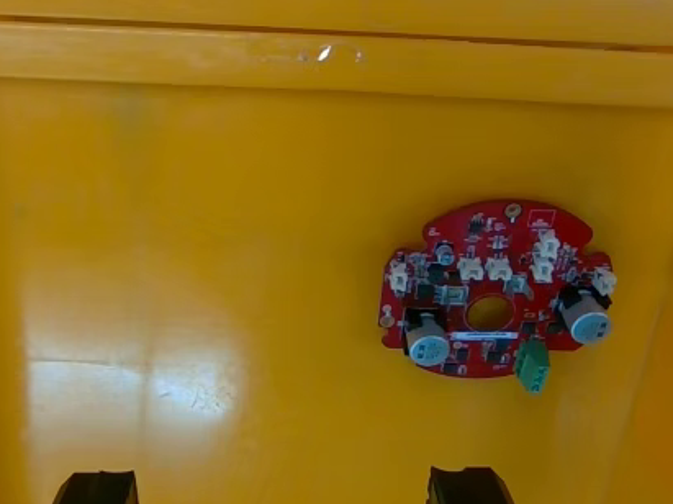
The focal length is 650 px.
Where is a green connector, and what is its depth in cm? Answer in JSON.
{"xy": [532, 360], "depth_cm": 26.7}
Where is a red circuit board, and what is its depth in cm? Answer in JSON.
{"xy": [434, 277], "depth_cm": 25.6}
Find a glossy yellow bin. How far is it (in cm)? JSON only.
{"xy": [180, 41], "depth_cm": 17.3}
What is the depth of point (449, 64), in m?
0.175
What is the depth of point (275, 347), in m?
0.280
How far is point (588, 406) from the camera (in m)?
0.293
